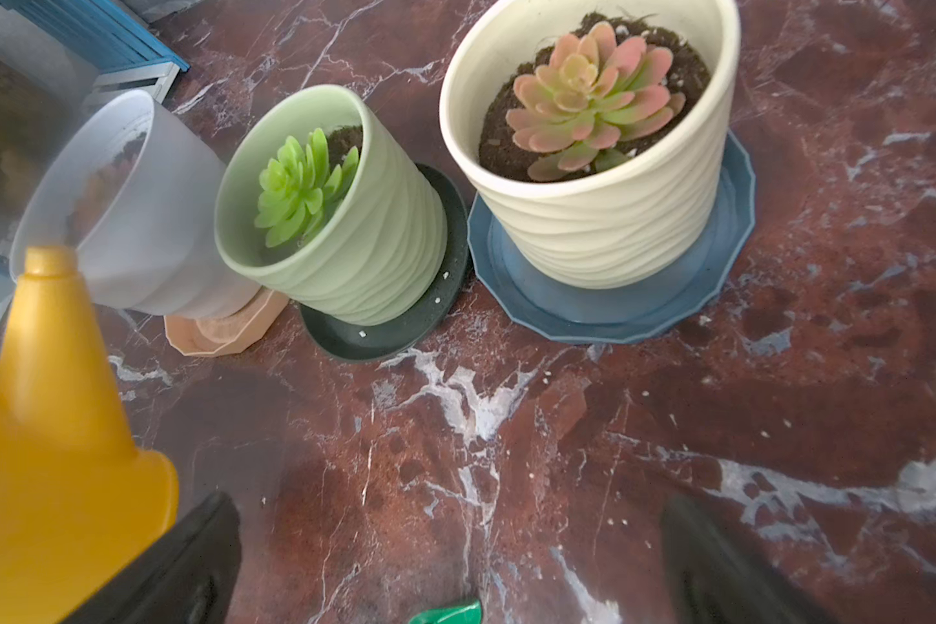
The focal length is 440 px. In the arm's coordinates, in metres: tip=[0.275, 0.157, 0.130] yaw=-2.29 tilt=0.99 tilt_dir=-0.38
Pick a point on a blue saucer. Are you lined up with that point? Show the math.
Blue saucer: pixel (572, 315)
Going straight down, the gripper lands at: (575, 501)
Offset right in the picture ≈ 0.009 m
Offset up in the picture ≈ 0.079 m
Picture right, in the arm's axes = (cos(yaw), sin(yaw)) = (cos(-2.29), sin(-2.29)) = (-0.659, -0.752)
Picture up, in the arm's axes = (-sin(yaw), cos(yaw)) = (0.752, -0.659)
Move = offset right * picture right + offset up * picture up = 0.009 * (-0.659, -0.752) + 0.079 * (0.752, -0.659) = (0.053, -0.059) m
Goal = tip + move = (0.275, 0.157) + (0.053, -0.059) = (0.328, 0.098) m
Length of the move = sqrt(0.053^2 + (-0.059)^2) = 0.079 m
Lined up (within 0.02 m)? 0.079 >= 0.02, so no
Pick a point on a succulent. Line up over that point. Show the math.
Succulent: pixel (597, 100)
Going straight down, the gripper lands at: (575, 501)
Offset right in the picture ≈ 0.042 m
Offset up in the picture ≈ 0.128 m
Picture right, in the arm's axes = (cos(yaw), sin(yaw)) = (cos(-2.29), sin(-2.29)) = (-0.659, -0.752)
Picture up, in the arm's axes = (-sin(yaw), cos(yaw)) = (0.752, -0.659)
Move = offset right * picture right + offset up * picture up = 0.042 * (-0.659, -0.752) + 0.128 * (0.752, -0.659) = (0.069, -0.116) m
Goal = tip + move = (0.275, 0.157) + (0.069, -0.116) = (0.344, 0.041) m
Length of the move = sqrt(0.069^2 + (-0.116)^2) = 0.135 m
Already lined up (within 0.02 m)? 0.135 >= 0.02, so no
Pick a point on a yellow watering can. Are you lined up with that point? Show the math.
Yellow watering can: pixel (7, 498)
Going straight down, the gripper lands at: (575, 501)
Offset right in the picture ≈ -0.152 m
Offset up in the picture ≈ 0.001 m
Picture right, in the arm's axes = (cos(yaw), sin(yaw)) = (cos(-2.29), sin(-2.29)) = (-0.659, -0.752)
Picture up, in the arm's axes = (-sin(yaw), cos(yaw)) = (0.752, -0.659)
Move = offset right * picture right + offset up * picture up = -0.152 * (-0.659, -0.752) + 0.001 * (0.752, -0.659) = (0.101, 0.114) m
Goal = tip + move = (0.275, 0.157) + (0.101, 0.114) = (0.376, 0.271) m
Length of the move = sqrt(0.101^2 + 0.114^2) = 0.152 m
Lined up (within 0.02 m)? 0.152 >= 0.02, so no
